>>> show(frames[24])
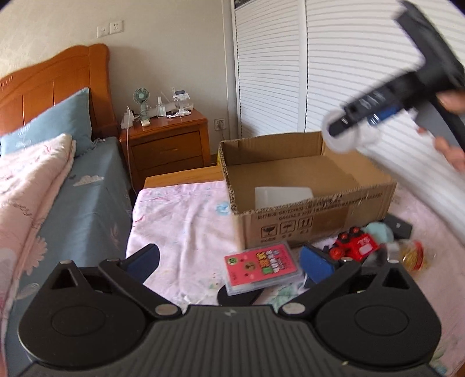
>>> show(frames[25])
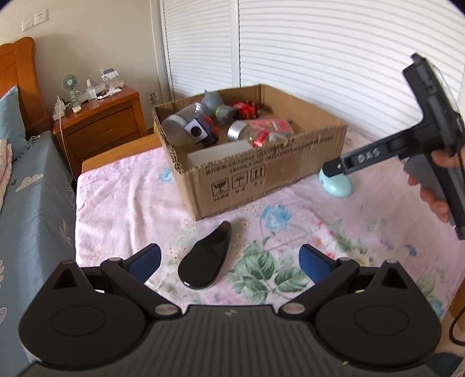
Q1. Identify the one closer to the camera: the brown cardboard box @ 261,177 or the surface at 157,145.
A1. the brown cardboard box @ 261,177

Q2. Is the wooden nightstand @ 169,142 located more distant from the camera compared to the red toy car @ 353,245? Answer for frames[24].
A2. yes

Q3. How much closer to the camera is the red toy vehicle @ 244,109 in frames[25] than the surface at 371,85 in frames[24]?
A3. 6.3 cm

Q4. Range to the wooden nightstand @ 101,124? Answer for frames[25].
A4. 87.1 cm

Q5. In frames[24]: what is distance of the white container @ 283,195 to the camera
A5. 28.7 cm

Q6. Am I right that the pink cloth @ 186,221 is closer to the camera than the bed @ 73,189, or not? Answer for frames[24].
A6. yes

